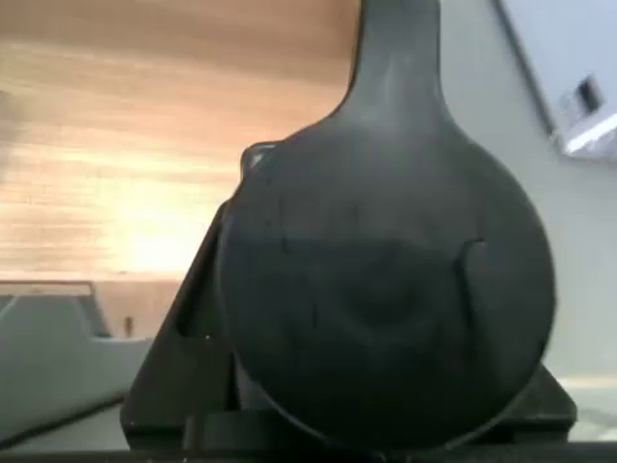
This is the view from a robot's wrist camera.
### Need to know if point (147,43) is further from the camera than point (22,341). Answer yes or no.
no

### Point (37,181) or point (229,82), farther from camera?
point (229,82)

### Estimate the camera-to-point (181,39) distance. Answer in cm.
53.6 centimetres

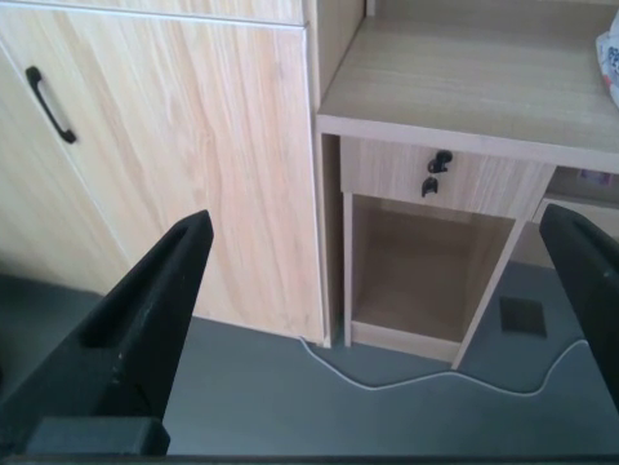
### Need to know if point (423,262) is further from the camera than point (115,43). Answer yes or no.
yes

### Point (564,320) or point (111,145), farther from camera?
point (564,320)

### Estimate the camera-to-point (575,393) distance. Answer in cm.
98.4 centimetres

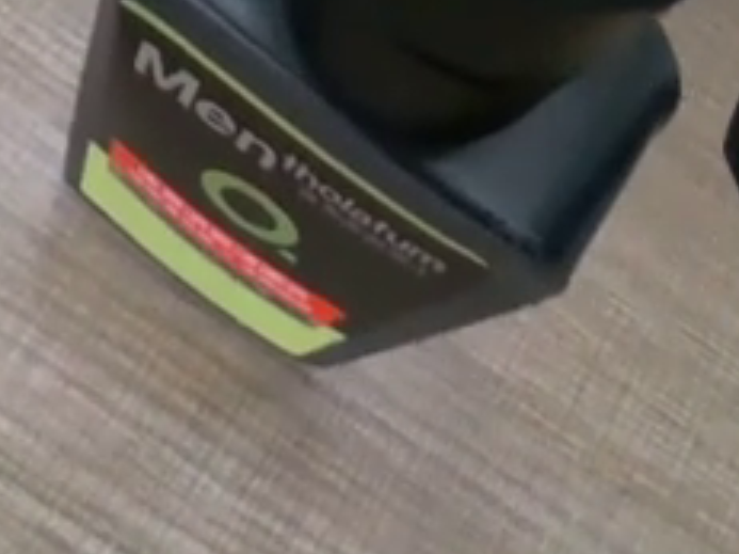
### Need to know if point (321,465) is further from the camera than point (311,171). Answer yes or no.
yes

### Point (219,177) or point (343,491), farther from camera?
point (343,491)

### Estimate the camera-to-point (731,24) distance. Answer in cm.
24.5 centimetres

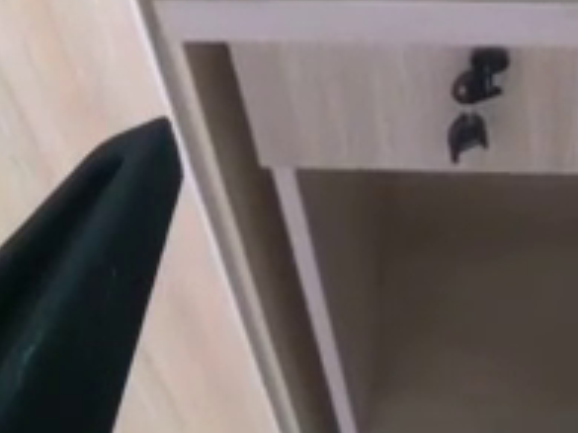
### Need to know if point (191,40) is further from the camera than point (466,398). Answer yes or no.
no

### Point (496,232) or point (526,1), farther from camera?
point (496,232)

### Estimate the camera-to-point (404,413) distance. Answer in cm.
99.5 centimetres

